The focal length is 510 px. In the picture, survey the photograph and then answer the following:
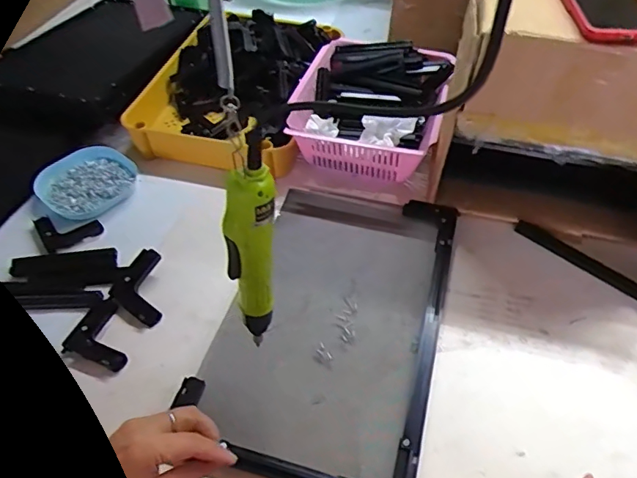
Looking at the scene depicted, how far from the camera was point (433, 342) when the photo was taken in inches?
23.00

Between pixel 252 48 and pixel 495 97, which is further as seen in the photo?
pixel 252 48

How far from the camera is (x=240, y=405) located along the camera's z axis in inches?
21.25

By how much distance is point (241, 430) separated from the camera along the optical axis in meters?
0.519

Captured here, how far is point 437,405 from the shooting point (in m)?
0.535

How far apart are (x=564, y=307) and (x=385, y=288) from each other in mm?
218

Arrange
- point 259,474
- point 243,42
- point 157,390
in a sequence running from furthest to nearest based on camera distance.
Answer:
1. point 243,42
2. point 157,390
3. point 259,474

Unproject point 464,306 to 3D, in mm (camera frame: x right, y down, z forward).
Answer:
(179, 82, 618)

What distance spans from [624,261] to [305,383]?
1.492 ft

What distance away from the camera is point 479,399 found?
0.545 metres

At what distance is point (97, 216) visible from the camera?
0.715 meters

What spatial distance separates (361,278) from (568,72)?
324mm

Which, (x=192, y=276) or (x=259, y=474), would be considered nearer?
(x=259, y=474)

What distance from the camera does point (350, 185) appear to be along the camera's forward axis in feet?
2.539

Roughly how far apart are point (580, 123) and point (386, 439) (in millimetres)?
414

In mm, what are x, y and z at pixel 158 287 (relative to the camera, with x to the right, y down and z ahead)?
(-200, 61, 633)

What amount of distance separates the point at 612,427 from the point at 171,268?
1.747ft

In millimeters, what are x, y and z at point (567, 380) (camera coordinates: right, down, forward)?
(277, 158, 562)

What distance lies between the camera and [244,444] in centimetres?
50.6

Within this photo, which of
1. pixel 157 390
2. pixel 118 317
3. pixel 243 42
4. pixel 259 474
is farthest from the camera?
pixel 243 42

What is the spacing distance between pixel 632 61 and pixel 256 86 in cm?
56.2

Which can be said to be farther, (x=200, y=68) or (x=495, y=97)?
(x=200, y=68)

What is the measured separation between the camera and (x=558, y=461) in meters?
0.503
